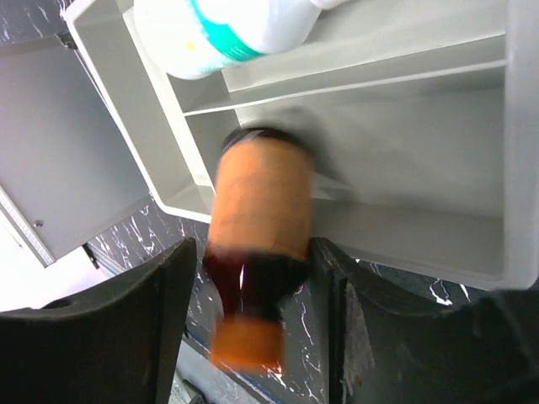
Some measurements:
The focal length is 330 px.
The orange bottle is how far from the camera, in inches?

4.9 inches.

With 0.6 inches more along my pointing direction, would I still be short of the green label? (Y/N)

Y.

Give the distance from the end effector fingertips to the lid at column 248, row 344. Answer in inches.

I'd put it at 1.9 inches.

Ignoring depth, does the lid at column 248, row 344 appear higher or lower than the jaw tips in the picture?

The lid at column 248, row 344 is lower in the picture.

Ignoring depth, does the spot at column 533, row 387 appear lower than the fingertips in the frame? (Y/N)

Y.

